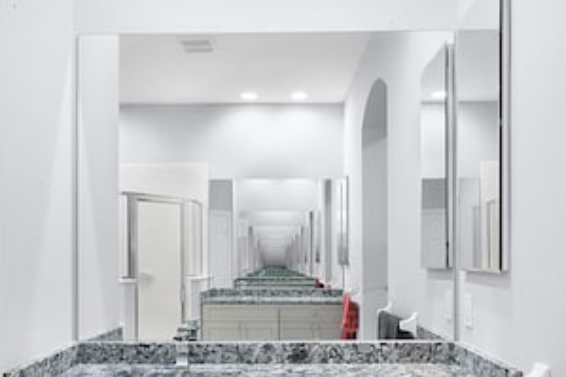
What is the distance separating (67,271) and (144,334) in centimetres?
35

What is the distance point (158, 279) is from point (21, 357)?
60 cm

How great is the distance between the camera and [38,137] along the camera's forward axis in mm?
2193

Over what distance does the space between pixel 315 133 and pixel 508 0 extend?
909mm

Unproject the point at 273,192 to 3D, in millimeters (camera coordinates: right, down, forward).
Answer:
(-37, 19, 2669)

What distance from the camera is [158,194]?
8.40 ft

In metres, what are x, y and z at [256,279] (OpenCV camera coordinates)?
(-0.10, 0.34, 2.57)

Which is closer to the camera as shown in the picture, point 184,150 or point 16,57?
point 16,57

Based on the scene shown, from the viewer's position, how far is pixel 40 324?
2.14m

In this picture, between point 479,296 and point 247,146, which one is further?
point 247,146

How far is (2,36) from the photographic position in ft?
6.48

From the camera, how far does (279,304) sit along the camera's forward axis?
2.56 meters

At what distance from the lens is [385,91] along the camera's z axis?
2.60 meters

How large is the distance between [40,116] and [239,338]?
3.32 feet

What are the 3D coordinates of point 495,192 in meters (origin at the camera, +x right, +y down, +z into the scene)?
(0.61, 0.02, 2.05)

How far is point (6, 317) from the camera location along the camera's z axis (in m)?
1.93

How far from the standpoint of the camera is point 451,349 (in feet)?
7.90

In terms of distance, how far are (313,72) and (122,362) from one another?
1266 millimetres

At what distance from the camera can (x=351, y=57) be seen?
2611 millimetres

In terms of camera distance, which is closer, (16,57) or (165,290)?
(16,57)

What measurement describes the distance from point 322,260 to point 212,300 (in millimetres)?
433
